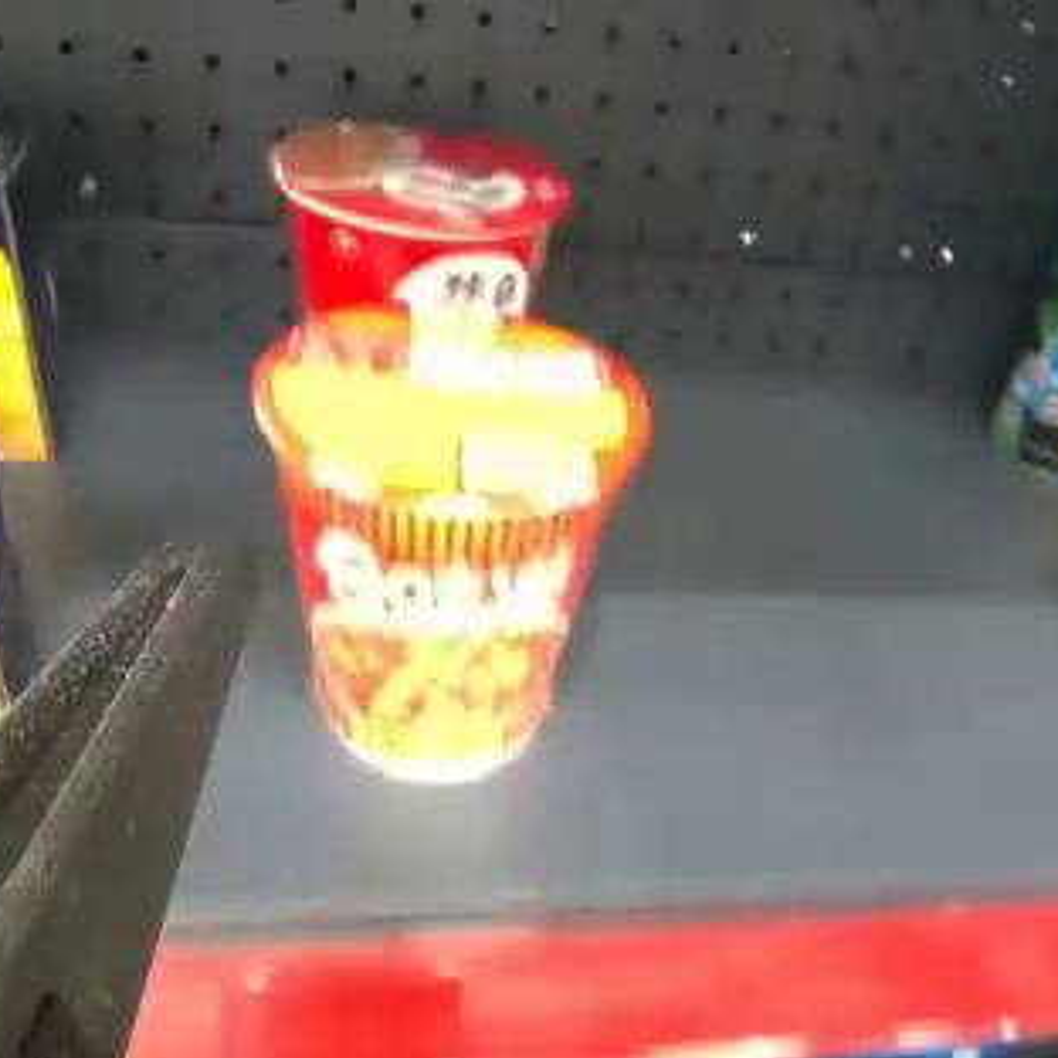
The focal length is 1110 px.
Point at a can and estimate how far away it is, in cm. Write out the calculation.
Location: (432, 208)
Edges: (292, 217), (553, 222)
Size in pixels = sqrt((553 - 292)**2 + (222 - 217)**2) = 261 px
True size ~ 8.1 cm
Depth = focal length * true size / size in pixels = 1110 * 8.1 / 261 = 34.4 cm
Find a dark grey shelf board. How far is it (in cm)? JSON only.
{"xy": [852, 730], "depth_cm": 34.3}
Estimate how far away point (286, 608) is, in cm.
34.8
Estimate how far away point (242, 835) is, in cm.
28.1
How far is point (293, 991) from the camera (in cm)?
26.7
